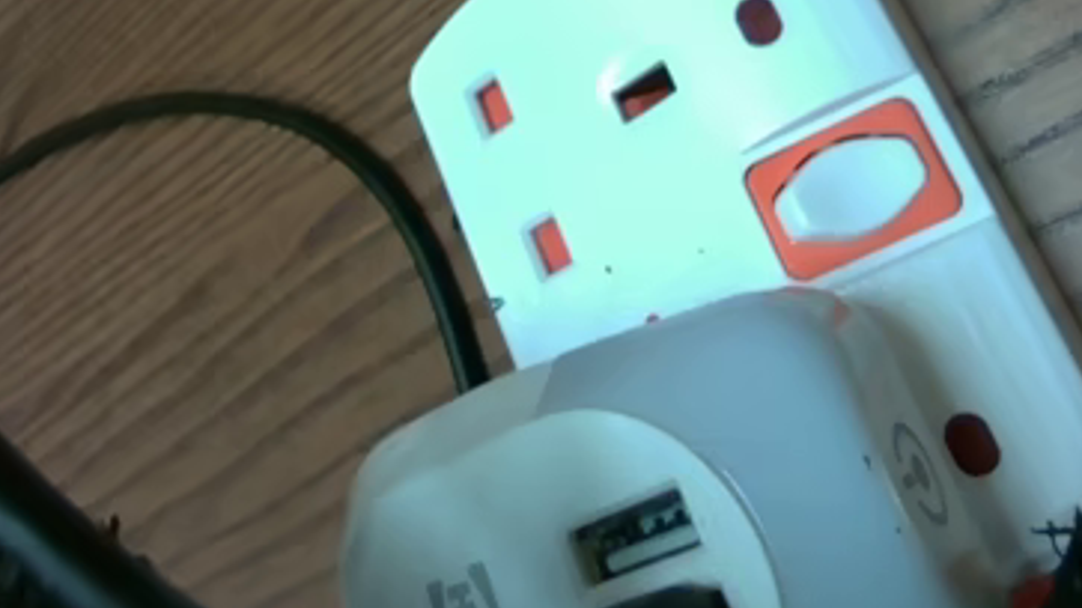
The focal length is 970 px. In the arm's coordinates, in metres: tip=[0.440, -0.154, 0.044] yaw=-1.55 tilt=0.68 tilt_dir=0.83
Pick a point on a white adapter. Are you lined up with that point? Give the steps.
White adapter: pixel (627, 508)
Spot straight below the gripper: (586, 574)
Error right in the image ≈ 0.007 m
Error up in the image ≈ 0.008 m
Image right, in the arm's axes = (cos(yaw), sin(yaw)) = (cos(-1.55), sin(-1.55)) = (0.021, -1.000)
Image up, in the arm's axes = (-sin(yaw), cos(yaw)) = (1.000, 0.021)
Move = error right × image right + error up × image up = 0.007 × (0.021, -1.000) + 0.008 × (1.000, 0.021) = (0.008, -0.007) m
Goal = tip + move = (0.440, -0.154) + (0.008, -0.007) = (0.448, -0.161) m
Length of the move = √(0.008² + (-0.007)²) = 0.011 m
Lined up (within 0.02 m)? 0.011 < 0.02, so yes
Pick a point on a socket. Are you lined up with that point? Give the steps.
Socket: pixel (669, 43)
Spot straight below the gripper: (586, 574)
Error right in the image ≈ -0.006 m (as if seen from straight overhead; perspective puts the point's pixel right of the landing spot)
Error up in the image ≈ 0.058 m
Image right, in the arm's axes = (cos(yaw), sin(yaw)) = (cos(-1.55), sin(-1.55)) = (0.021, -1.000)
Image up, in the arm's axes = (-sin(yaw), cos(yaw)) = (1.000, 0.021)
Move = error right × image right + error up × image up = -0.006 × (0.021, -1.000) + 0.058 × (1.000, 0.021) = (0.058, 0.007) m
Goal = tip + move = (0.440, -0.154) + (0.058, 0.007) = (0.498, -0.147) m
Length of the move = √(0.058² + 0.007²) = 0.058 m
Lined up (within 0.02 m)? 0.058 ≥ 0.02, so no
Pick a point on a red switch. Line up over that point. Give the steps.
Red switch: pixel (1035, 600)
Spot straight below the gripper: (586, 574)
Error right in the image ≈ 0.038 m
Error up in the image ≈ -0.005 m
Image right, in the arm's axes = (cos(yaw), sin(yaw)) = (cos(-1.55), sin(-1.55)) = (0.021, -1.000)
Image up, in the arm's axes = (-sin(yaw), cos(yaw)) = (1.000, 0.021)
Move = error right × image right + error up × image up = 0.038 × (0.021, -1.000) + (-0.005) × (1.000, 0.021) = (-0.004, -0.038) m
Goal = tip + move = (0.440, -0.154) + (-0.004, -0.038) = (0.436, -0.192) m
Length of the move = √((-0.004)² + (-0.038)²) = 0.038 m
Lined up before the move (within 0.02 m)? 0.038 ≥ 0.02, so no
